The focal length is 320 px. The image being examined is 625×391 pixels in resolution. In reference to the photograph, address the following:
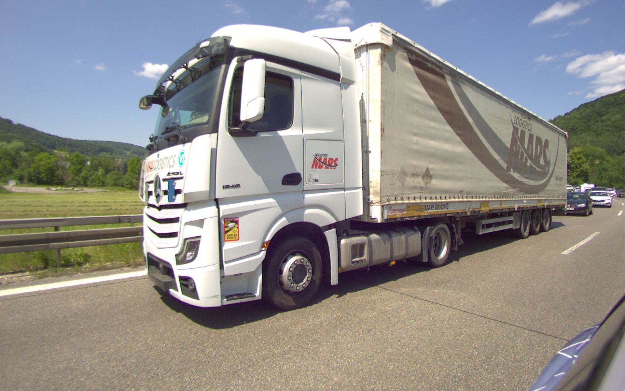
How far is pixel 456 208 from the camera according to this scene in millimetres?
6976

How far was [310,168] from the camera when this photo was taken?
4306 millimetres

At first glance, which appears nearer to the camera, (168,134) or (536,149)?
(168,134)

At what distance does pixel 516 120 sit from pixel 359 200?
23.9ft

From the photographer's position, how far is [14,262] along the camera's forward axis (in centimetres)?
610

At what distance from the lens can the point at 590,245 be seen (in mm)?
8716

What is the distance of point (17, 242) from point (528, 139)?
13020 millimetres

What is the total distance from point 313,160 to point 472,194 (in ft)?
15.7

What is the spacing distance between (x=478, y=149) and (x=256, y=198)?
607 cm

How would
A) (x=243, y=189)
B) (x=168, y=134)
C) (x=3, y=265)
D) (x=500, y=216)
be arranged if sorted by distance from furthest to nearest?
1. (x=500, y=216)
2. (x=3, y=265)
3. (x=168, y=134)
4. (x=243, y=189)

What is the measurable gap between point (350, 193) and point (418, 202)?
175cm

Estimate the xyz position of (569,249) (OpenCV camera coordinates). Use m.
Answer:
(6.64, 1.42, 8.22)

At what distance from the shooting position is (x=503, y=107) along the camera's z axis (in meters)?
8.67

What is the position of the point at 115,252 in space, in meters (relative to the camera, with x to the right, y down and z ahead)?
(-3.98, 1.20, 6.68)

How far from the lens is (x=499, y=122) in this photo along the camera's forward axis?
27.8 ft

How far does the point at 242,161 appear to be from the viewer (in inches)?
146

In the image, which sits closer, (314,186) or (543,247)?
(314,186)

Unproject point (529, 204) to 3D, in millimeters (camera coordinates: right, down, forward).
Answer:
(7027, 388, 10249)

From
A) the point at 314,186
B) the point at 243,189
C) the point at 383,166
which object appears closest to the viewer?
the point at 243,189

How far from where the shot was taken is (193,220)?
3.83m

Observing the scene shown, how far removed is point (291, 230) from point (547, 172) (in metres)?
11.3

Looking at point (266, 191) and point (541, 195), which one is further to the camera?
point (541, 195)

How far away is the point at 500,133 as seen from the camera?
8.65m
